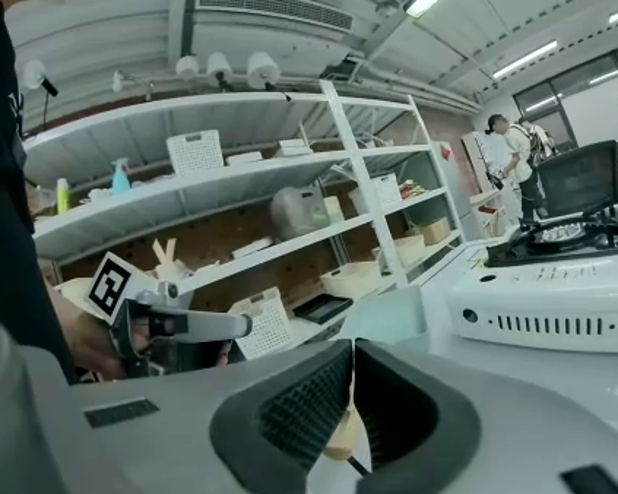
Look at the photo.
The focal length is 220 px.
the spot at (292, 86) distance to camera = 187.1 centimetres
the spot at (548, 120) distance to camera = 230.7 centimetres
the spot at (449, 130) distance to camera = 311.9 centimetres
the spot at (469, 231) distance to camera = 189.8 centimetres
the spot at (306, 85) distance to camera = 187.8 centimetres
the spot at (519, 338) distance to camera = 16.9 centimetres
